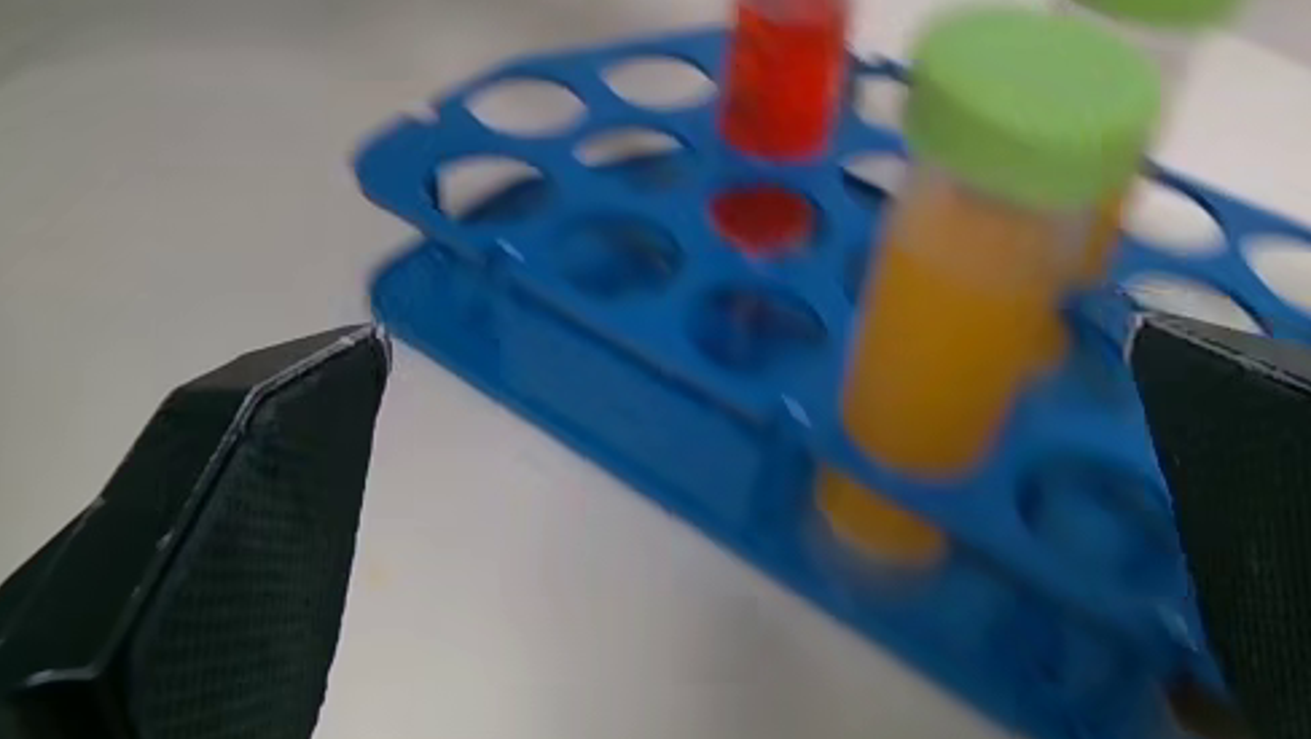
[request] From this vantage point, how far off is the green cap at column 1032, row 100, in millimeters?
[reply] 135 mm
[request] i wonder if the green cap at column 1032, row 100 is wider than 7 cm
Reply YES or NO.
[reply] NO
